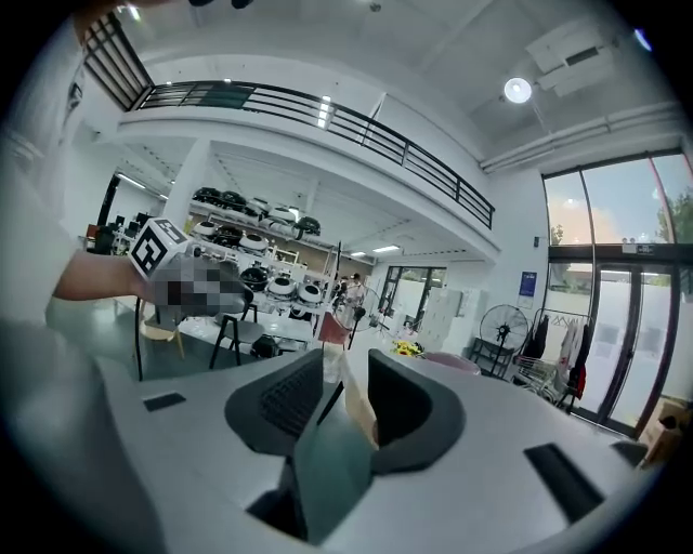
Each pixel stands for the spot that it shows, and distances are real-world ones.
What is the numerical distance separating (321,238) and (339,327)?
67.45 inches

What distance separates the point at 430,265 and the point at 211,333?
5495 mm

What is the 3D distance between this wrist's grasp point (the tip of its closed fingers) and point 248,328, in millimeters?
1795

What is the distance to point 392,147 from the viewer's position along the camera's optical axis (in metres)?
2.23

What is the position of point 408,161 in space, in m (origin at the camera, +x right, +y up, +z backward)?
(1.029, 1.873, -2.356)

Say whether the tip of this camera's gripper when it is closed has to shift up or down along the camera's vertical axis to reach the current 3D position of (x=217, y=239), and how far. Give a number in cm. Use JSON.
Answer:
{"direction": "up", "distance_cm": 45.3}

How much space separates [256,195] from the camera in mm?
3670

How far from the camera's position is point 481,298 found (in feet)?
9.22

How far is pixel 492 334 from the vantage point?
251.9 cm

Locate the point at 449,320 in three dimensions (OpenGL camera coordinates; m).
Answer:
(2.276, -1.068, -3.226)

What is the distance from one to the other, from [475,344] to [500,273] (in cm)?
157.7

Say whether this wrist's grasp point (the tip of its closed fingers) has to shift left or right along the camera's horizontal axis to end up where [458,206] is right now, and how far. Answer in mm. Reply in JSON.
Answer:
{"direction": "right", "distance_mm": 1833}

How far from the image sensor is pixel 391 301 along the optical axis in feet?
19.76

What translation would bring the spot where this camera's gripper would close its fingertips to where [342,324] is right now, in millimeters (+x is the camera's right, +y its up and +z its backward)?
(-79, -864, -2748)

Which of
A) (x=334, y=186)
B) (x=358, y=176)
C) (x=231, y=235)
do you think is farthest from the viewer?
(x=334, y=186)

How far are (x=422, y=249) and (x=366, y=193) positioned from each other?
3.39 meters

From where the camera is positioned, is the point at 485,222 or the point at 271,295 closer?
the point at 271,295

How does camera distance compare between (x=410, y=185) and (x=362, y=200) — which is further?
(x=362, y=200)

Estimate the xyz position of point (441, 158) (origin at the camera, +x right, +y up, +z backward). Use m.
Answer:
(1.896, 2.320, -2.654)

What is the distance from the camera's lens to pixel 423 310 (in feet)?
15.96

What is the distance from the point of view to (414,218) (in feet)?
7.84

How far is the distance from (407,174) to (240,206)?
2.17 metres

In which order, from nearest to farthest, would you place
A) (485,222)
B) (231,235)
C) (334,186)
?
(231,235) → (334,186) → (485,222)

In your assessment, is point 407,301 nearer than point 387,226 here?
No

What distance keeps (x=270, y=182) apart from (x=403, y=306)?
551.4 centimetres

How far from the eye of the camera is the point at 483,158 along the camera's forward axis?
2.88 metres

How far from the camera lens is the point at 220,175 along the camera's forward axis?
8.326 feet
